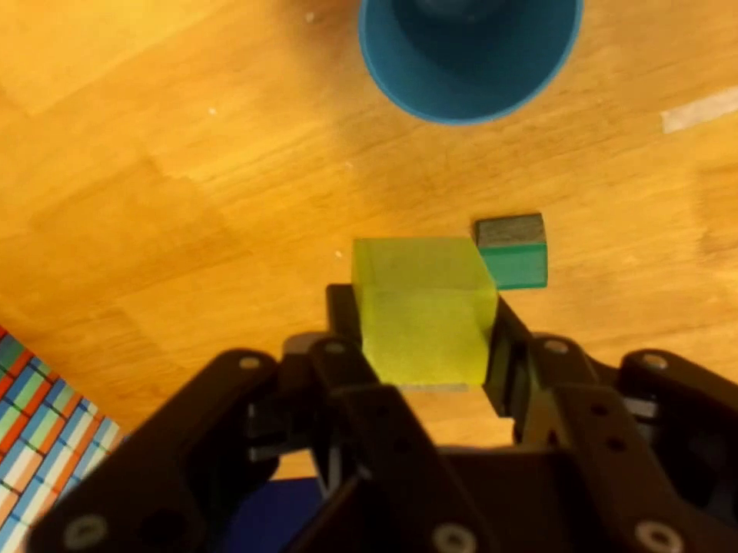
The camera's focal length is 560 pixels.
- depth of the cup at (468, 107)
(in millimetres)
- roughly 226 millimetres
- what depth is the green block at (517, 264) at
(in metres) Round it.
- roughly 0.33 metres
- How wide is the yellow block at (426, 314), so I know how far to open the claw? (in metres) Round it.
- roughly 0.04 metres
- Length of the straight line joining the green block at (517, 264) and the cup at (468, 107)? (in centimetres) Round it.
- roughly 14 centimetres
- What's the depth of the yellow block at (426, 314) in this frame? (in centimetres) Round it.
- roughly 14 centimetres
